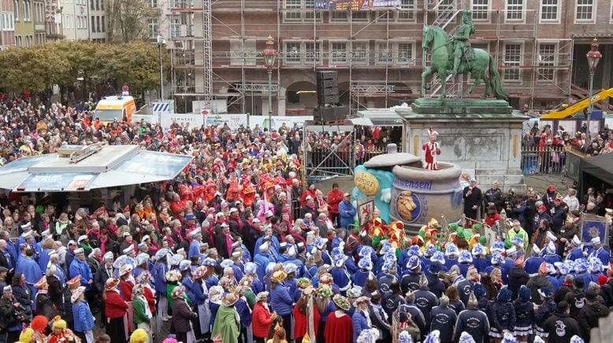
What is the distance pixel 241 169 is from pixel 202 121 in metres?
12.8

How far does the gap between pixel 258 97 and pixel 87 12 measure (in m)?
32.9

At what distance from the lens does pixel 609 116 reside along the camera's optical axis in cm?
3416

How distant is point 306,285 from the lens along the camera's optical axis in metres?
11.8

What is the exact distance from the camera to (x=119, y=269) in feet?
42.1

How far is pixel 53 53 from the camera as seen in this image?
51719 mm

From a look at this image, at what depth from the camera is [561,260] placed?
45.6ft

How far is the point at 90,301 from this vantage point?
1416cm

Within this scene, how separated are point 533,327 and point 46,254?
790cm

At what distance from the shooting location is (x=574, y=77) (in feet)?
165

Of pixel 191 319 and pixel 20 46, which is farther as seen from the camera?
pixel 20 46

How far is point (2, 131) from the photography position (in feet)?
101

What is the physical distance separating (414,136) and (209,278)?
12.5m

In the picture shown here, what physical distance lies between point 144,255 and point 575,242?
7.45 m

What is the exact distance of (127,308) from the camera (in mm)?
12312

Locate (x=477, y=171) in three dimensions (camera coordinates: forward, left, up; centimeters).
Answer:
(2416, -499, -1)

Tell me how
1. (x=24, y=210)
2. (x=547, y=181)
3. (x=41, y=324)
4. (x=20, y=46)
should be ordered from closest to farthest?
(x=41, y=324) → (x=24, y=210) → (x=547, y=181) → (x=20, y=46)

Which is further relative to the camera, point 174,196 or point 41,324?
point 174,196

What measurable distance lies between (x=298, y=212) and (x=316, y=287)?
7.91 metres

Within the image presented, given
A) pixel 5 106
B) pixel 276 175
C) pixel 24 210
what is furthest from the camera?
pixel 5 106

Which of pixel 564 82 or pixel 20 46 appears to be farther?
pixel 20 46

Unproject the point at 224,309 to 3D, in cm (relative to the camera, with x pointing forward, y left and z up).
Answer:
(1156, 114, -194)

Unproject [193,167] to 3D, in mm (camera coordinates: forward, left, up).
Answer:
(21953, 3005, 94)
